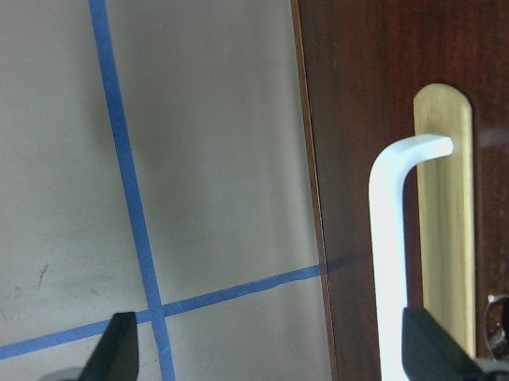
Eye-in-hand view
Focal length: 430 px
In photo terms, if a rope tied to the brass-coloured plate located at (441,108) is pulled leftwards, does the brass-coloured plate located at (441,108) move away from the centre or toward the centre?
toward the centre
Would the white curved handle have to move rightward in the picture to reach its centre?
no
